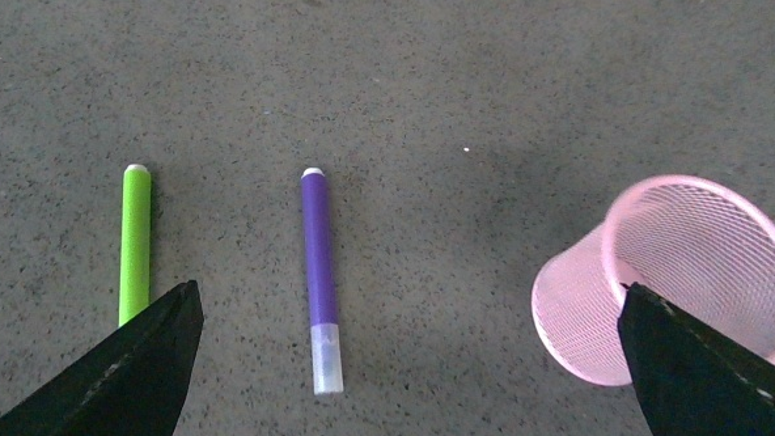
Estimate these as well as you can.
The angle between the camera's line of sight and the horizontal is 64°.
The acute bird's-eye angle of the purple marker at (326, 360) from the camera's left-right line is 83°.
